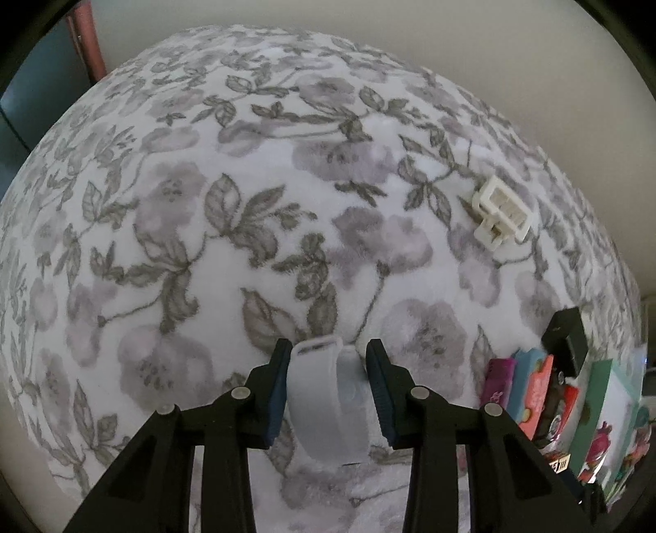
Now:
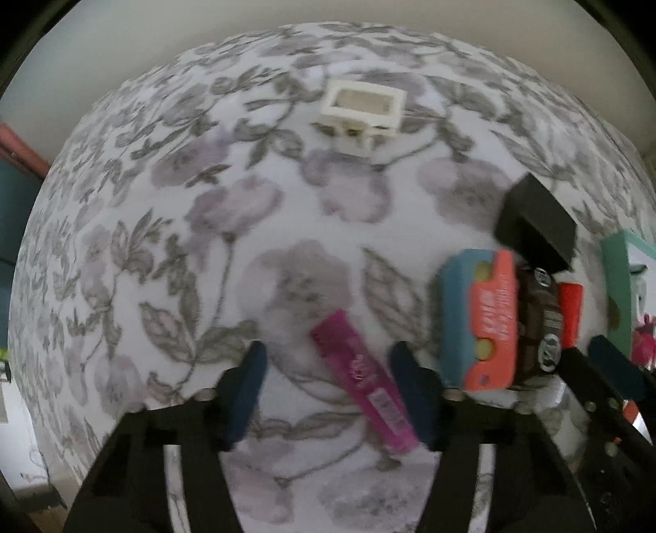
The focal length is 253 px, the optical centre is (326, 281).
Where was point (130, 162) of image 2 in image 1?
[249, 115]
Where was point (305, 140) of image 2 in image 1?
[452, 210]
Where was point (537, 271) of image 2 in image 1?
[560, 373]
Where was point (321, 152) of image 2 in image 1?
[463, 229]
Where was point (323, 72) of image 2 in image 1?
[467, 148]
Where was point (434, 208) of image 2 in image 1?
[518, 310]
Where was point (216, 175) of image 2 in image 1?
[373, 197]
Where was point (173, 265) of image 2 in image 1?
[307, 266]
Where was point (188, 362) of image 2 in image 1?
hidden
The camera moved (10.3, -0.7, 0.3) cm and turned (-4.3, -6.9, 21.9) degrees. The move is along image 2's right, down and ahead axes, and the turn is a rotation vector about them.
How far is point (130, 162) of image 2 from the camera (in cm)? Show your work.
In image 1: (249, 115)
Lens distortion: too large to triangulate
Estimated depth: about 18.0 cm
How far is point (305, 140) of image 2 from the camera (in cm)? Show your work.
In image 1: (452, 210)
Lens distortion: too large to triangulate
Estimated depth: about 15.3 cm
